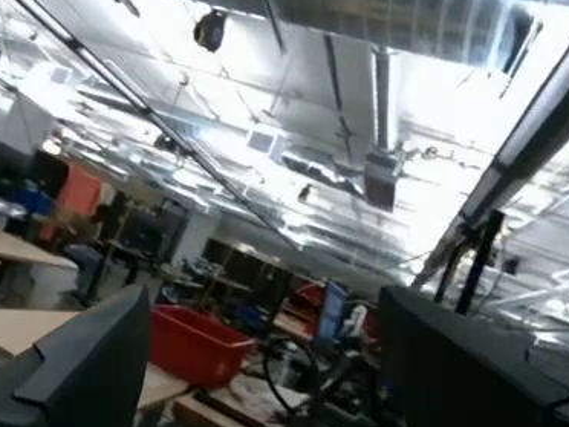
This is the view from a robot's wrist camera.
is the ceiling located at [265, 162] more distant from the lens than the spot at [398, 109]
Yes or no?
yes

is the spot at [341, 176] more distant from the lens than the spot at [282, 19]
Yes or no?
yes

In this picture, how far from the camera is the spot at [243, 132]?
around 5.5 m

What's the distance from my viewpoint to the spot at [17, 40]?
around 5.0 m

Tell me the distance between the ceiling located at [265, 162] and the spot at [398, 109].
around 1.9 m

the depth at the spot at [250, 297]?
around 5.1 m

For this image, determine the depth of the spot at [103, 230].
around 4.9 m

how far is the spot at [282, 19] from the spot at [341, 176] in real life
around 3.0 m

